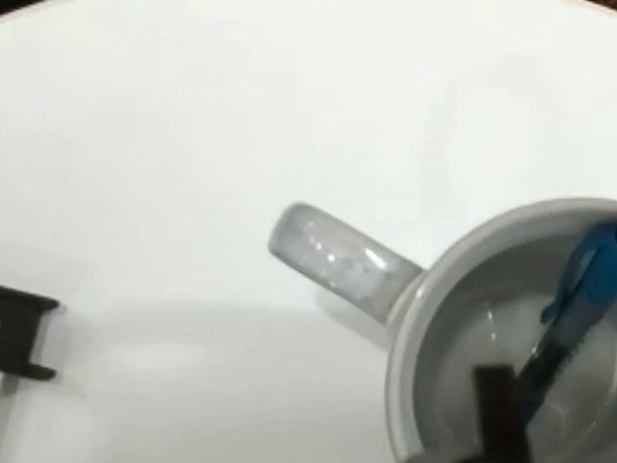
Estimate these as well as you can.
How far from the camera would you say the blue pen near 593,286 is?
About 220 millimeters from the camera.
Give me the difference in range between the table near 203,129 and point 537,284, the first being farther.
By about 81 millimeters.
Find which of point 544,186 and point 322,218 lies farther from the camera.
It's point 544,186.
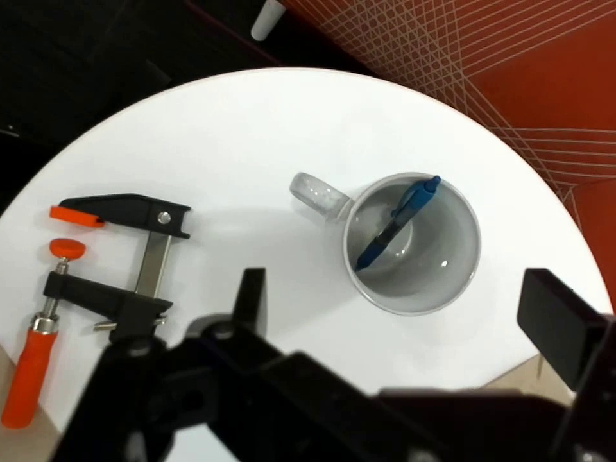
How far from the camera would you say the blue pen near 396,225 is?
About 322 millimeters from the camera.
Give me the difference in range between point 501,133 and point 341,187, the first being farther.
By about 332 millimeters.
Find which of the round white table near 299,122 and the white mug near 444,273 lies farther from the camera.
It's the round white table.
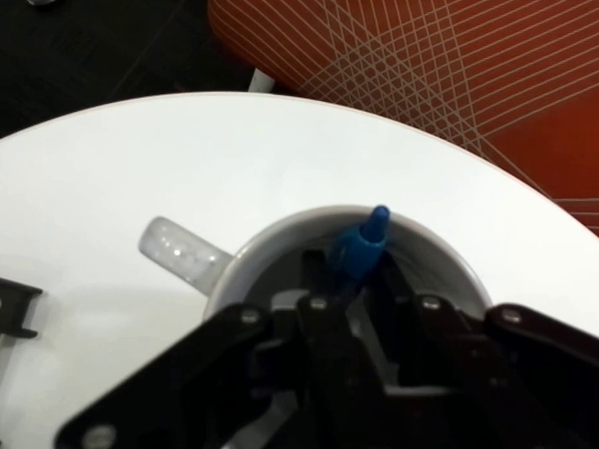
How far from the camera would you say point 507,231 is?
About 268 millimeters from the camera.
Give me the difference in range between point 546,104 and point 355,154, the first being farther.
By about 333 millimeters.
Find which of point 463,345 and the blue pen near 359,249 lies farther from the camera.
It's the blue pen near 359,249.
